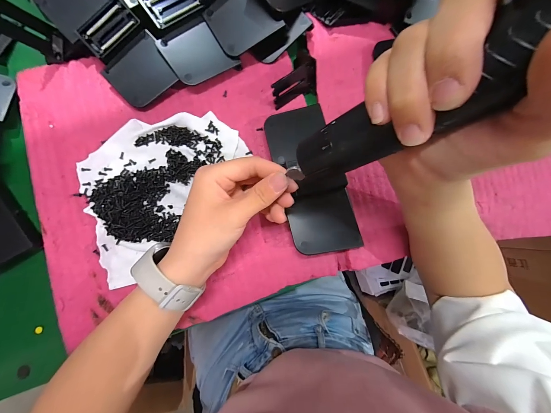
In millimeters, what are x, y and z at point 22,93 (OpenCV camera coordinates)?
(-286, -128, 274)

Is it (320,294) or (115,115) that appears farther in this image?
(320,294)

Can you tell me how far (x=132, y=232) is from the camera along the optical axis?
251 mm

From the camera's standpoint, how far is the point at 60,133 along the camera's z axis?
273mm

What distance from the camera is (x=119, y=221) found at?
0.824ft

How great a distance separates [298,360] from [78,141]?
36.5 centimetres

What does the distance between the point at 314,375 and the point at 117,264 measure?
9.79 inches

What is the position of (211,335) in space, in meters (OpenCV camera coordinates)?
(-0.124, 0.252, 0.476)

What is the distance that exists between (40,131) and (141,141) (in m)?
0.112

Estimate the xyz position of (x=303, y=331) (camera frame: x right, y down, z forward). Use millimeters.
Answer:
(46, 203, 394)

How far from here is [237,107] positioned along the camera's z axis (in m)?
0.289

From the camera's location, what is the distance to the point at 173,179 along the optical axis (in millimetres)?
267

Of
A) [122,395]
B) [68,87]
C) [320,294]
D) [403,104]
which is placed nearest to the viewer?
[403,104]

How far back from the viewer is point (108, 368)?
197mm

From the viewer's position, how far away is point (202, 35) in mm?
270

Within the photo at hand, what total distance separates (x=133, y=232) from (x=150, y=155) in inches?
3.40

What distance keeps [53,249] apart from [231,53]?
0.286 m

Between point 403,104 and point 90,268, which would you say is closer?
point 403,104

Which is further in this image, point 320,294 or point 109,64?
point 320,294

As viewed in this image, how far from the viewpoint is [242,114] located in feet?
0.945

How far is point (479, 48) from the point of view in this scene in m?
0.089

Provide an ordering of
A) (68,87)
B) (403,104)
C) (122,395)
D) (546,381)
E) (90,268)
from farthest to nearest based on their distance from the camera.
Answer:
(68,87) → (90,268) → (122,395) → (546,381) → (403,104)

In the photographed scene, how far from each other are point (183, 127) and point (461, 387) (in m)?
0.360
